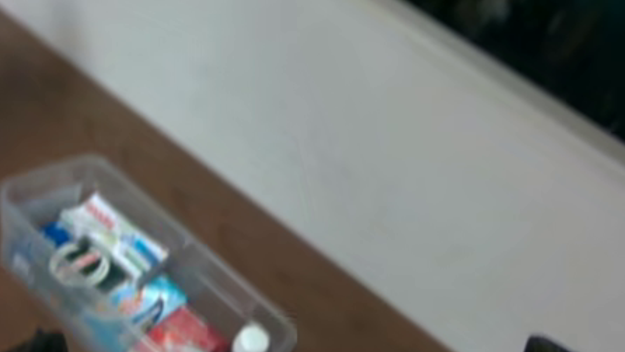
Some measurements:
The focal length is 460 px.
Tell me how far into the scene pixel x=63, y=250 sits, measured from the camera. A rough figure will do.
That's 0.46 m.
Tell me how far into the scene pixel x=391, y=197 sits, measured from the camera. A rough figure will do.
That's 0.67 m.
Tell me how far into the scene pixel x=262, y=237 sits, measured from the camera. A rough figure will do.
That's 0.71 m.
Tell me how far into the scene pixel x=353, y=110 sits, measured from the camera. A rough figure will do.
That's 0.65 m.
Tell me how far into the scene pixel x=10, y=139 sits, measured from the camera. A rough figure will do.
That's 0.62 m.
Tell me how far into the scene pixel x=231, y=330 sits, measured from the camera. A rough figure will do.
That's 0.50 m.
